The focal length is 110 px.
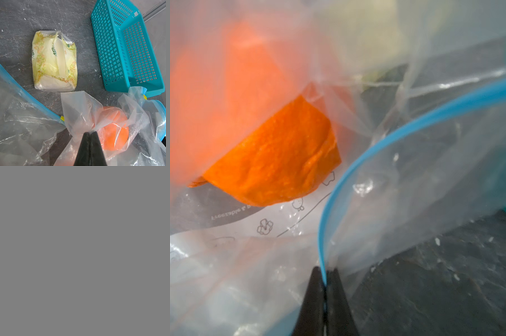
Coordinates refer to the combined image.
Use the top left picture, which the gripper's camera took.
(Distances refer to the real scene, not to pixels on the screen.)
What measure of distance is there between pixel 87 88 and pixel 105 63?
0.311 feet

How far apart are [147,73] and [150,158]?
37.2cm

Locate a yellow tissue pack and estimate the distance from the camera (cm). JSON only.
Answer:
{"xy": [54, 60], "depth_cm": 21.8}

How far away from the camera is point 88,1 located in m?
0.419

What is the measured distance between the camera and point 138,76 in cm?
46.4

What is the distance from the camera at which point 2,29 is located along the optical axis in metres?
0.221

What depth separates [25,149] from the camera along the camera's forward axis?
197 millimetres

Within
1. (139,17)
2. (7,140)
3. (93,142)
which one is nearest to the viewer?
(93,142)

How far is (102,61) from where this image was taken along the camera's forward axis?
0.345 m

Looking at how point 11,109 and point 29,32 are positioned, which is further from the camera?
point 29,32

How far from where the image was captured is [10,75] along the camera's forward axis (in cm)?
21.1

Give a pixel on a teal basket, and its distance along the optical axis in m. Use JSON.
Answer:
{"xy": [113, 55], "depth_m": 0.298}

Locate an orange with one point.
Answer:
[115,137]

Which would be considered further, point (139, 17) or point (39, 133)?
point (139, 17)

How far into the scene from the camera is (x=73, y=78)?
0.251 meters

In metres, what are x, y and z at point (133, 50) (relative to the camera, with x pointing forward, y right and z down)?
(0.478, 0.233, -0.143)

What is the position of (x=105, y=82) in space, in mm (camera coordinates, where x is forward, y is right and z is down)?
(335, 72, -2)

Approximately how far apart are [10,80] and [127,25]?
1.701 feet

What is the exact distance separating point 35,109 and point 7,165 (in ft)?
0.275

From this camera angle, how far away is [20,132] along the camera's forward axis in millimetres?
199
